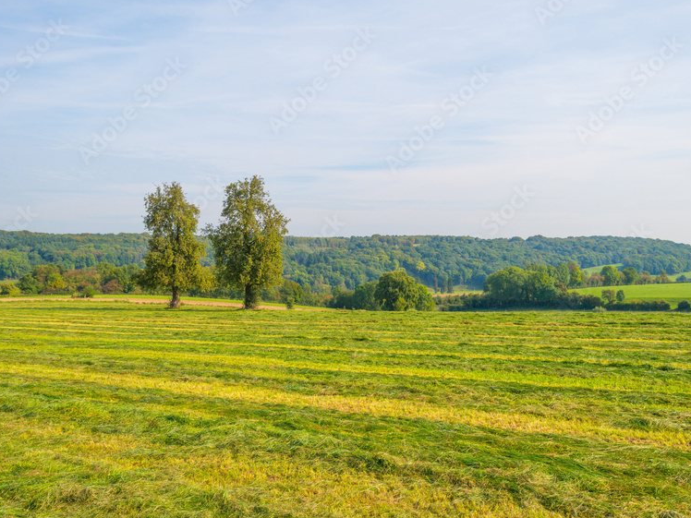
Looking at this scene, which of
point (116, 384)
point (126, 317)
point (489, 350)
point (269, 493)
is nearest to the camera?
point (269, 493)

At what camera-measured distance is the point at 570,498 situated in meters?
5.33

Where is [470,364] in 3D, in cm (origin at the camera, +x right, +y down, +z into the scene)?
(358, 301, 1374)

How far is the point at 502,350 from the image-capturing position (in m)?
16.1

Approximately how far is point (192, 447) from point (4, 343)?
1670 cm

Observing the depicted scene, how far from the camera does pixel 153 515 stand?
17.4ft

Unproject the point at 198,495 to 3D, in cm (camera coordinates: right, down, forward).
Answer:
(-168, 272, 572)

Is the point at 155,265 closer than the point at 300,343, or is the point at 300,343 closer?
the point at 300,343

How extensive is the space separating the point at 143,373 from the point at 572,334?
15.7m

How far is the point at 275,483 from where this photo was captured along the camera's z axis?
6.12m

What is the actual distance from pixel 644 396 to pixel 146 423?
9.61 meters

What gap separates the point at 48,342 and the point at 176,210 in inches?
949

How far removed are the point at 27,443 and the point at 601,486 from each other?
8162 millimetres

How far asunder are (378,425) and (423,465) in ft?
6.54

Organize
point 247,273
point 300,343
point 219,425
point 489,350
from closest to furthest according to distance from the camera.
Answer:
1. point 219,425
2. point 489,350
3. point 300,343
4. point 247,273

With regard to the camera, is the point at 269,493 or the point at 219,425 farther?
the point at 219,425

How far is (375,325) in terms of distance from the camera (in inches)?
998

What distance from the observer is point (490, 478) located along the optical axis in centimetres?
594

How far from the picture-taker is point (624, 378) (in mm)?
11461

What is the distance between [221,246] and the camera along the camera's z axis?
40.9 m

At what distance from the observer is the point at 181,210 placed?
43299mm

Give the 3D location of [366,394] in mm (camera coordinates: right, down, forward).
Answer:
(465, 2951, 10586)

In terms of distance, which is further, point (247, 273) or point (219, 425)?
point (247, 273)
